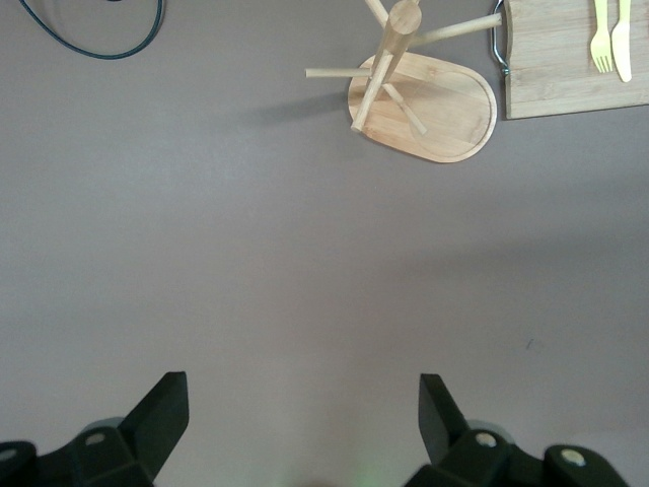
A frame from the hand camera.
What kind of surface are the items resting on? A plain grey surface
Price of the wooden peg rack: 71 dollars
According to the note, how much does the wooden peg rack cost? The wooden peg rack costs 71 dollars.
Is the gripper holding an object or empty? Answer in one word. Empty
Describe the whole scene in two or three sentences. A mostly empty grey surface is seen from above, with two black gripper fingers at the bottom edge. Near the top are a wooden rack with pegs on an oval base and, to its right, a wooden board with a pale fork and knife on it. A dark looped cord or ring is partly visible in the upper left corner.
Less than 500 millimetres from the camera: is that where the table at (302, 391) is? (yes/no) no
